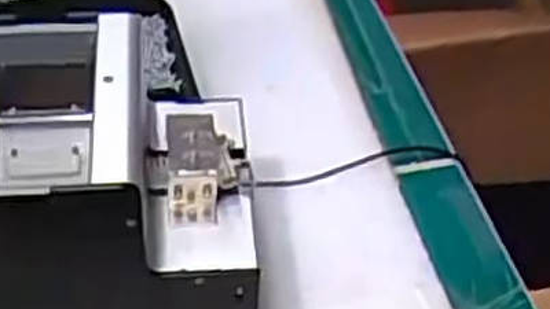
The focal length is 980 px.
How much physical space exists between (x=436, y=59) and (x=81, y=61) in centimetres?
83.9

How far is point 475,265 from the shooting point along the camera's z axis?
1.956 feet

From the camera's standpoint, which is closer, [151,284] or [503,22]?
[151,284]

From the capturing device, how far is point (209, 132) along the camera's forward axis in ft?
1.662

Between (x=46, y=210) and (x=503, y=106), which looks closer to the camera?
(x=46, y=210)

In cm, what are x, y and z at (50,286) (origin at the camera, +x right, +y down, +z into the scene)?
(-10.9, 6.4, 47.2)

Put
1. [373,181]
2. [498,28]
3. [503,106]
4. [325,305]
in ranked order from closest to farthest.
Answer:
1. [325,305]
2. [373,181]
3. [498,28]
4. [503,106]

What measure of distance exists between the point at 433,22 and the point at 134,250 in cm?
89.4

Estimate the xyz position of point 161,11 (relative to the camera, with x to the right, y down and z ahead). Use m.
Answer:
(-0.079, -0.099, 0.672)

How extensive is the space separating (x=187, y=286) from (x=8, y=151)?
110mm

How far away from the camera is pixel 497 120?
4.707ft

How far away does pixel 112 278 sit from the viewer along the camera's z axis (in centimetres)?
47.3

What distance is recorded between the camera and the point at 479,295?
576 mm

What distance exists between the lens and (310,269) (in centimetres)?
56.8

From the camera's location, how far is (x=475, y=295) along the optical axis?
577 mm

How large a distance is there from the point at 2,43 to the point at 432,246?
283mm

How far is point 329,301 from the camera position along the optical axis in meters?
0.556

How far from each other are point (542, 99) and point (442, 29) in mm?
203

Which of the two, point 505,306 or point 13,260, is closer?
point 13,260

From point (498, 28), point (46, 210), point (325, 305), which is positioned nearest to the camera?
point (46, 210)

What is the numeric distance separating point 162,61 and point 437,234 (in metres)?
0.212

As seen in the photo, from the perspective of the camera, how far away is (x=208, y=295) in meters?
0.492

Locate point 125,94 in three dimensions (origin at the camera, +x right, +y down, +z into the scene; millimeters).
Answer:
(-75, -30, 487)
